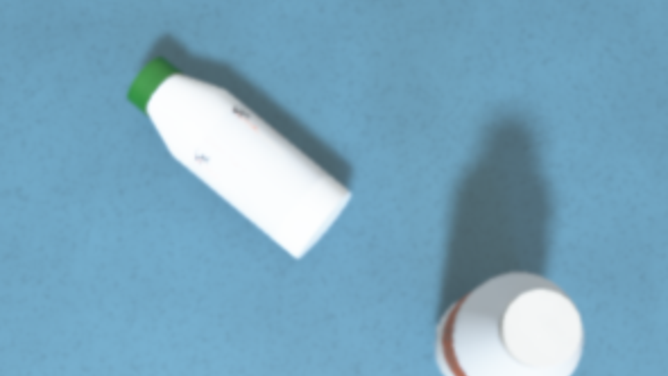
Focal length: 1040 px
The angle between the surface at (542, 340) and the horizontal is 0°.
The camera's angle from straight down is 11°.
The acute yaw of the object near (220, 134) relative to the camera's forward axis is 51°.
